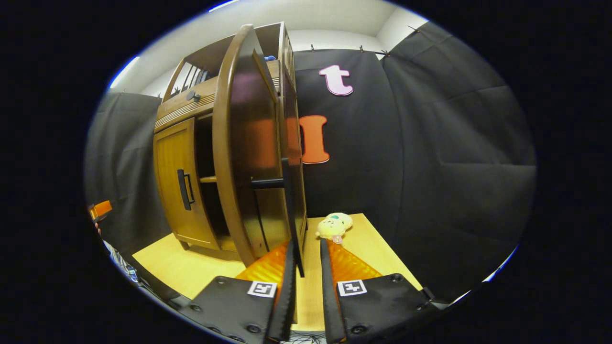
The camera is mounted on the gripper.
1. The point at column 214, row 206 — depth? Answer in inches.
19.3 inches, roughly.
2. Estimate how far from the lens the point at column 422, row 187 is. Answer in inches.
Approximately 28.0 inches.
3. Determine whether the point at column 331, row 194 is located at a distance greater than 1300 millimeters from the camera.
No
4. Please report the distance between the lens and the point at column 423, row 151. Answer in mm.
690 millimeters.
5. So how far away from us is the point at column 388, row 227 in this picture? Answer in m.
About 0.914 meters from the camera.
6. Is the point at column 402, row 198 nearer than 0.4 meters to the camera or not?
No
